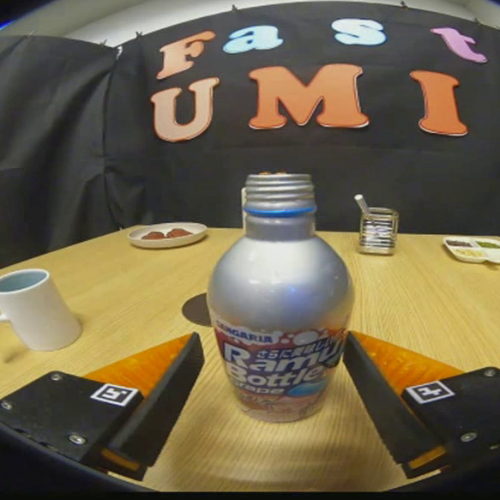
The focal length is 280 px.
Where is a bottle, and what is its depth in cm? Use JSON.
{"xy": [281, 284], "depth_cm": 11.0}
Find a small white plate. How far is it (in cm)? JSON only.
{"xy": [152, 243], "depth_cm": 61.0}
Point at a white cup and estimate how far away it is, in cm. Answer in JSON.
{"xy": [30, 304], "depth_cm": 19.1}
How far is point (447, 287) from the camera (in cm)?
36.3
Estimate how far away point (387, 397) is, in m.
0.082
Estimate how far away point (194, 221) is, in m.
0.983
